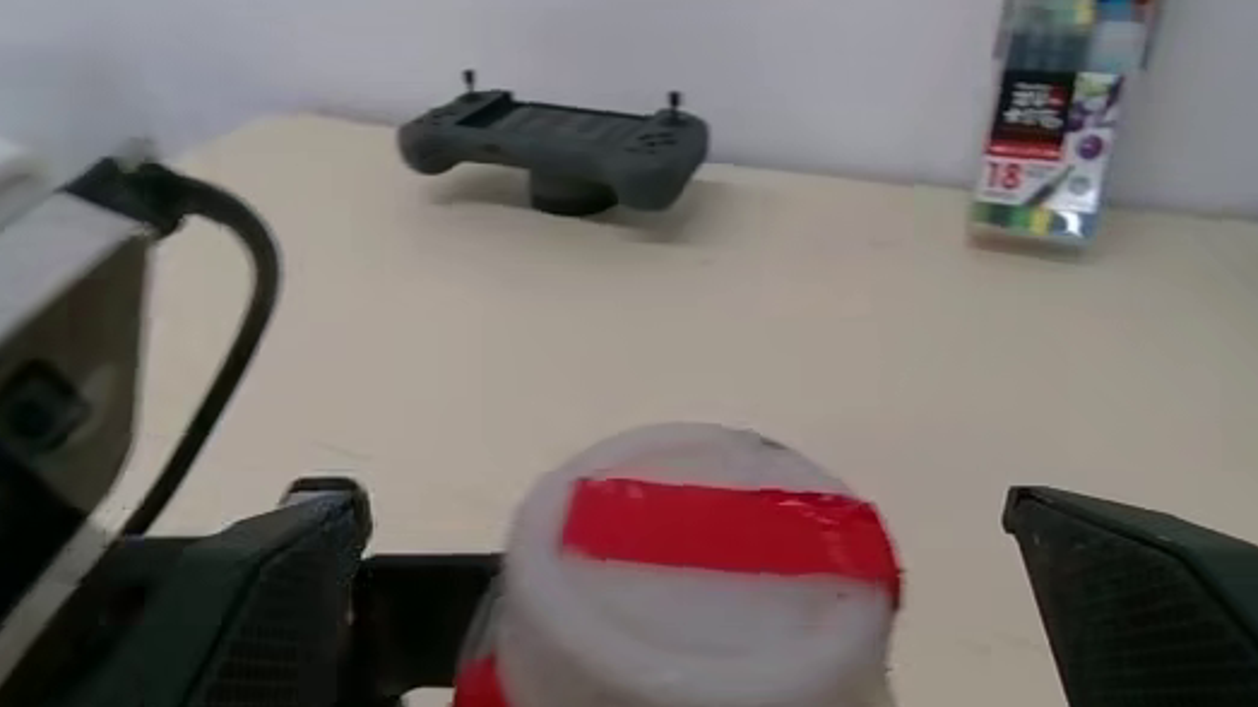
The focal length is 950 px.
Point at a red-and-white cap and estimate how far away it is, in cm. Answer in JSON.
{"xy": [698, 607], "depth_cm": 8.8}
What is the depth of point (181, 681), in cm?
6.6
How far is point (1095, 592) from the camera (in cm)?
8.8
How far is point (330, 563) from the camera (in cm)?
9.4
